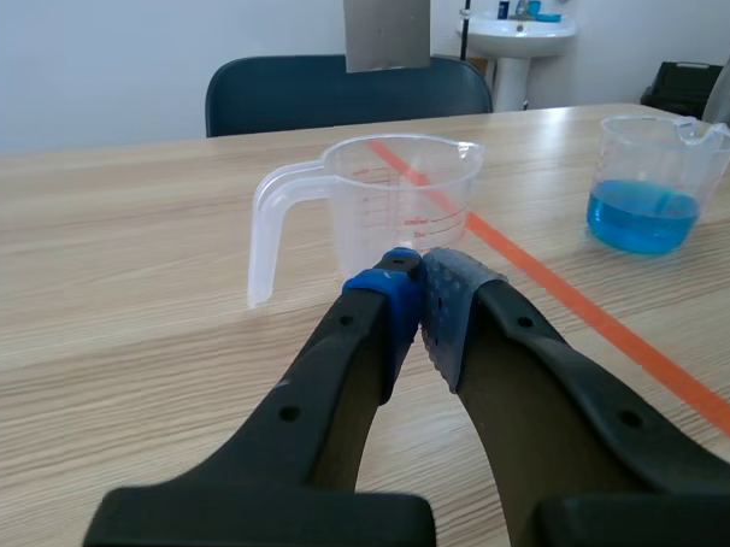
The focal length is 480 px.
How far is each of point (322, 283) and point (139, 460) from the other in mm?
154

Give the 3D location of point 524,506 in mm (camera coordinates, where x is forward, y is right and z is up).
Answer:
(83, 29, -42)

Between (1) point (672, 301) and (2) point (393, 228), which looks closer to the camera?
(2) point (393, 228)

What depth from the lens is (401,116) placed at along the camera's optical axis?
71.7cm

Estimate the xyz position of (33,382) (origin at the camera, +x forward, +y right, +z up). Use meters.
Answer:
(0.238, -0.166, -0.055)

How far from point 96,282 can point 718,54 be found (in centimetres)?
272.7

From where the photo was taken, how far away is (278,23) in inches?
40.93

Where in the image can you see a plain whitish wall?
(109, 41)

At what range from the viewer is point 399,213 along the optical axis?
0.800 ft

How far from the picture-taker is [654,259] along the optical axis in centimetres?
35.0

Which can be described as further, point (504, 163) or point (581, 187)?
point (504, 163)

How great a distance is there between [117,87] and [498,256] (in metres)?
0.890

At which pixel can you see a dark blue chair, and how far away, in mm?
[337,94], 694 mm

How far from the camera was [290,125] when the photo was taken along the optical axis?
68.0cm

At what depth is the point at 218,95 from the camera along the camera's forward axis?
2.118 feet

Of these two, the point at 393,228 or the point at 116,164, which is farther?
the point at 116,164

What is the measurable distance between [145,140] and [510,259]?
903mm

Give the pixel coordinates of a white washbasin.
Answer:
[517, 30]

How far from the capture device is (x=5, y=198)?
1.412 feet

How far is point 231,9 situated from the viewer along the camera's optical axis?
0.982 m
